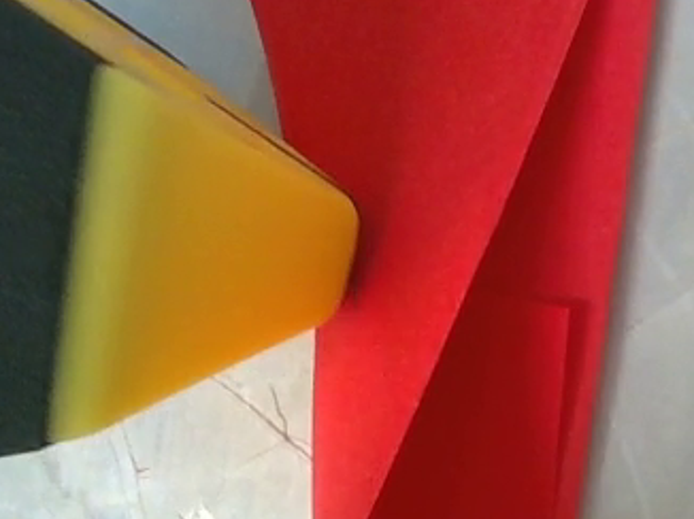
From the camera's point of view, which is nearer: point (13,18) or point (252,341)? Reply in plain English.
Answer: Point (13,18) sits closer.
